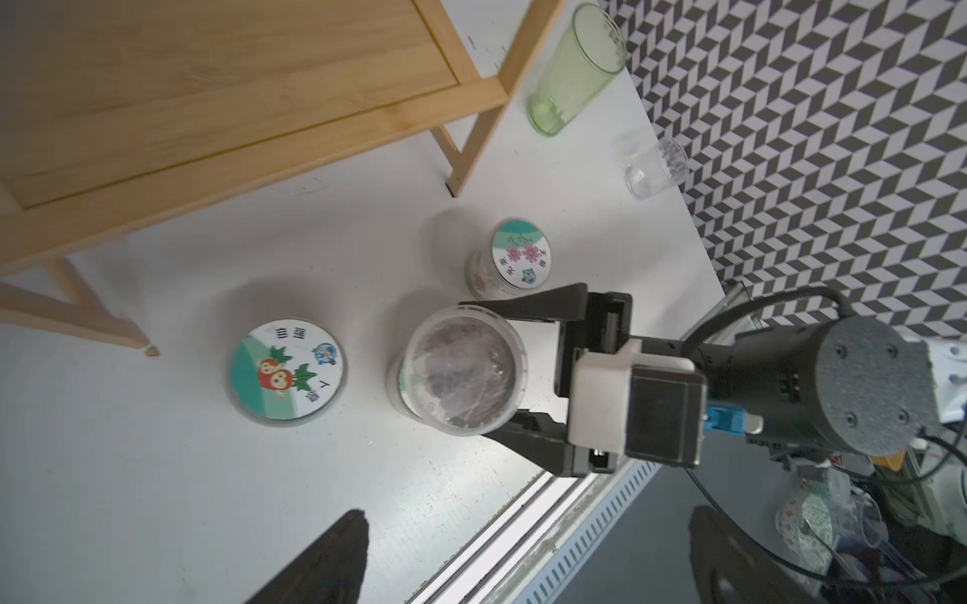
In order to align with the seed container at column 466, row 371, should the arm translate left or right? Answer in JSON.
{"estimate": "left"}
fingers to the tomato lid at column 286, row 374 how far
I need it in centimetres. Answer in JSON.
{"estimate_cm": 25.2}
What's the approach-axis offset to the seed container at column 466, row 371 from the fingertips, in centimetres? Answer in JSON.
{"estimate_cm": 9.2}
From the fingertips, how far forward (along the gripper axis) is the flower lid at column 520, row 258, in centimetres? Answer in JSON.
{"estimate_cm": 31.5}
